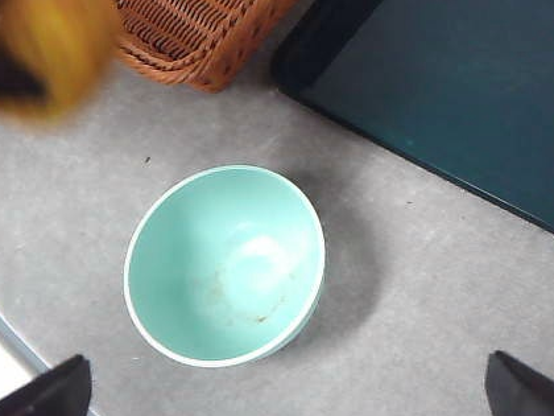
Question: Is the gap between the camera and the spot at 296,155 smaller than 0.3 m? Yes or no?
Answer: No

Question: need distance the spot at 198,386 to the spot at 408,194
In m, please.
Answer: Approximately 0.179 m

Question: Next, the distance between the spot at 326,17 and the spot at 139,21. In m, please.
Answer: Approximately 0.157 m

Question: Quick one: depth of the spot at 198,386? In m, please.
Answer: Approximately 0.367 m

Question: Give the depth of the spot at 139,21 relative to the camera. In m, please.
Answer: Approximately 0.499 m

